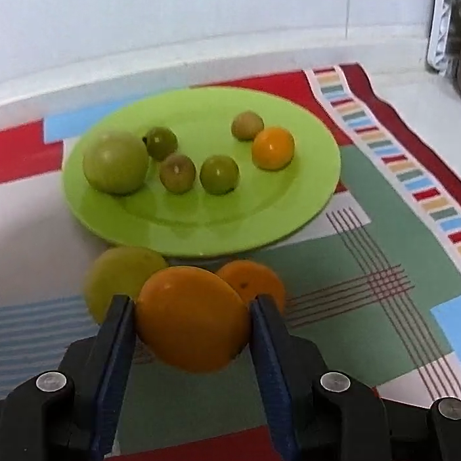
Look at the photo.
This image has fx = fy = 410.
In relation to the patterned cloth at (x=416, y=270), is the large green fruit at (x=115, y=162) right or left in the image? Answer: left
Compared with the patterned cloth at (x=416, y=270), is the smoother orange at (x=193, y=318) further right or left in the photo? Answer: left
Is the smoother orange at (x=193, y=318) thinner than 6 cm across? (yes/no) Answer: Yes.
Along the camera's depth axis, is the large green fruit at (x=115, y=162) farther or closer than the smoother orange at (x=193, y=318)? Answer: farther
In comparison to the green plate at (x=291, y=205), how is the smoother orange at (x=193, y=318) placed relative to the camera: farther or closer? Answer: closer
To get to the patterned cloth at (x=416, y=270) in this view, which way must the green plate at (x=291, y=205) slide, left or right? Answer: right
